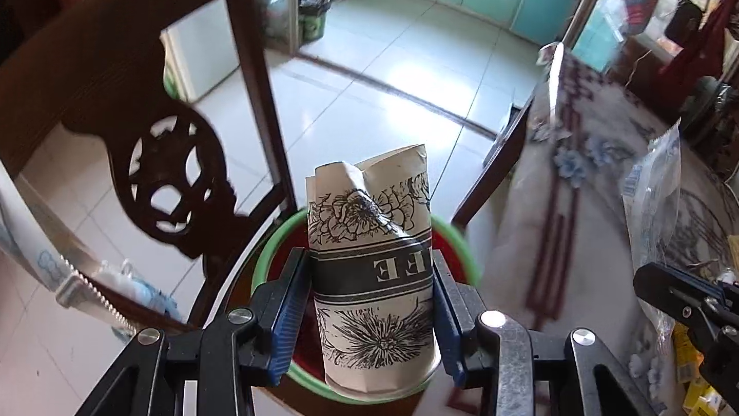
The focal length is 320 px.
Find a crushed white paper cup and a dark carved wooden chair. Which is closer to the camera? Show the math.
Crushed white paper cup: pixel (375, 280), depth ≈ 9.4 cm
Dark carved wooden chair: pixel (157, 116), depth ≈ 29.6 cm
Compare the depths: 9.4 < 29.6
Closer to the camera: crushed white paper cup
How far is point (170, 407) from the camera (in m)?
0.05
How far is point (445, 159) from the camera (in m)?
1.35
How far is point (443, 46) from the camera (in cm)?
193.6
